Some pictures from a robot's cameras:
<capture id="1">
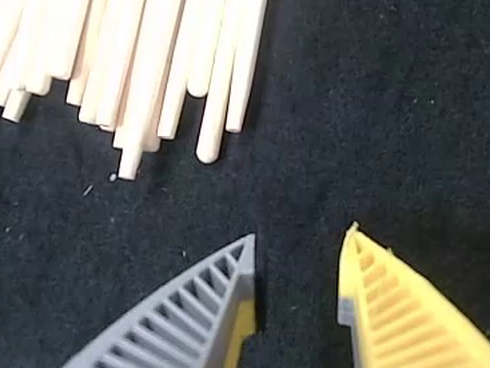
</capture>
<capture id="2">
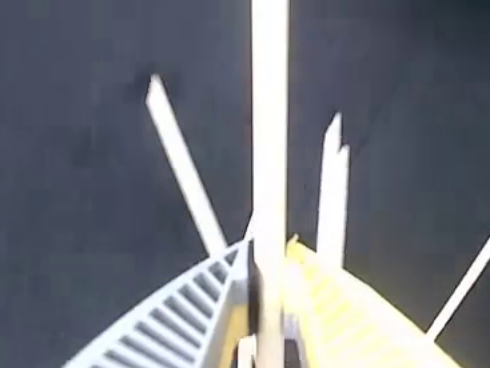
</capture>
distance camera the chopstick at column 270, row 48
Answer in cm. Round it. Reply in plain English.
12cm from the camera.
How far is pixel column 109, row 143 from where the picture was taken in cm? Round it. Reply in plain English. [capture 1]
It's 17cm away.
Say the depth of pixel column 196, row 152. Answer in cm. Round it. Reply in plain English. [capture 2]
39cm, roughly.
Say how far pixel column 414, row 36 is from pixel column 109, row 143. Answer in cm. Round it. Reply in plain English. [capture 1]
That's roughly 9cm.
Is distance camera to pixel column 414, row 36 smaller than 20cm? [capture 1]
Yes.
